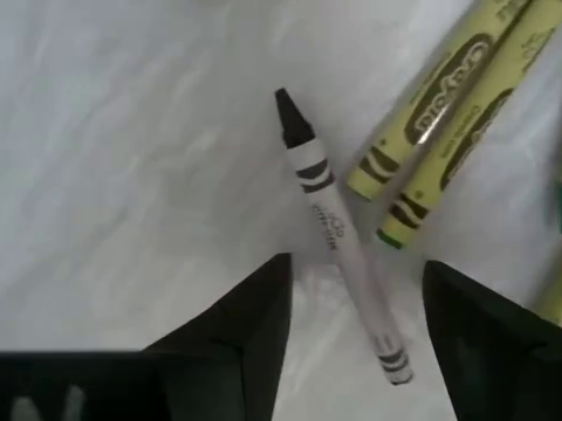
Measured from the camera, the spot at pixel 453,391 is 8 cm away.
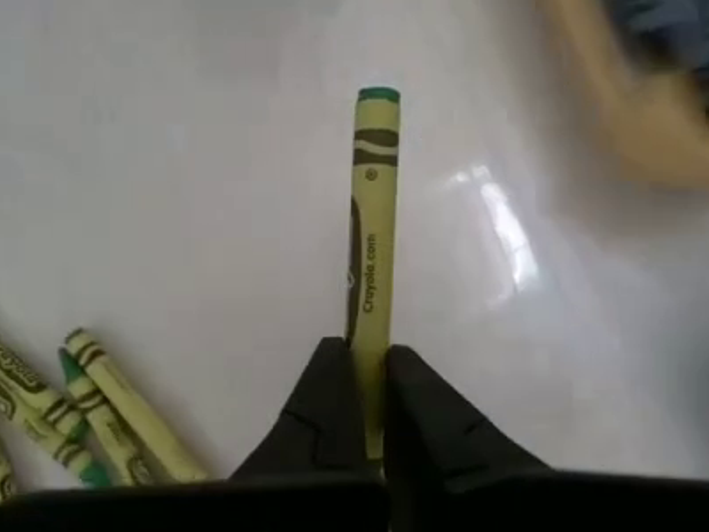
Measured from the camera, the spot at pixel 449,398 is 8 cm away.
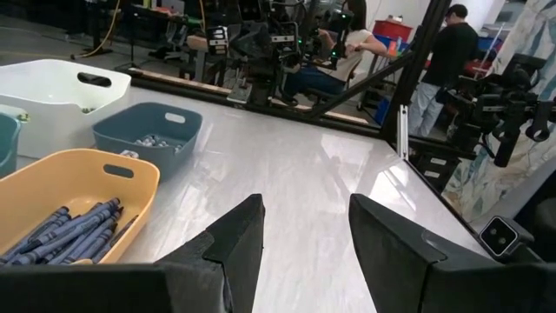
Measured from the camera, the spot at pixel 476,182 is 197 cm away.
